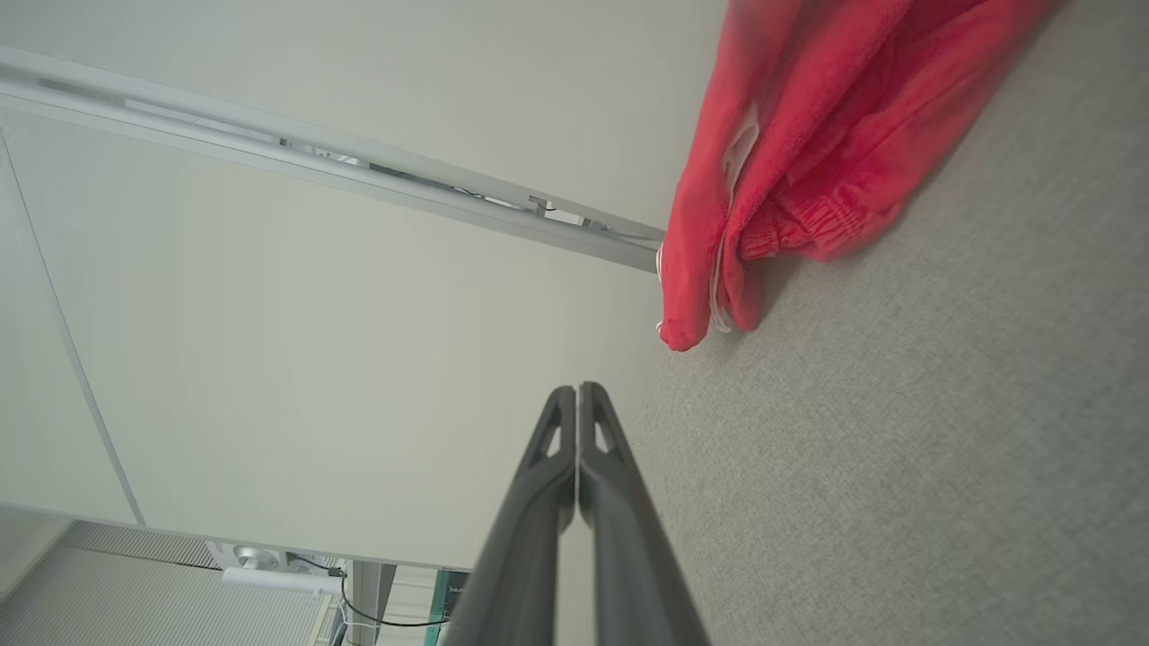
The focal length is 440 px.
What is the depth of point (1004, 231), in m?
0.13
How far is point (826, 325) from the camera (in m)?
0.20
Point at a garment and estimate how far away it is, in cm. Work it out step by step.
Pixel: (808, 162)
Endpoints: (713, 71), (905, 204)
Size in the image = √((905 - 713)² + (204 - 71)²) = 234 px
True size ≈ 9.3 cm
Distance from the camera = focal length · true size / size in the image = 440 · 9.3 / 234 = 17.5 cm
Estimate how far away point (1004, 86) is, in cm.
14.2
